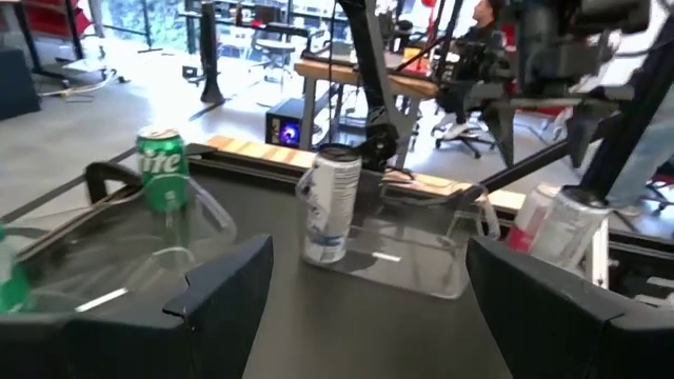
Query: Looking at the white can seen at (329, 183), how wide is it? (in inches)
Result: Roughly 2.8 in
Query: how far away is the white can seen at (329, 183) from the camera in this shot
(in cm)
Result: Roughly 42.1 cm
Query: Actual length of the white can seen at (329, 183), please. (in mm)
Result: Roughly 162 mm
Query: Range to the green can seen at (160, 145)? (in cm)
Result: Roughly 47.8 cm
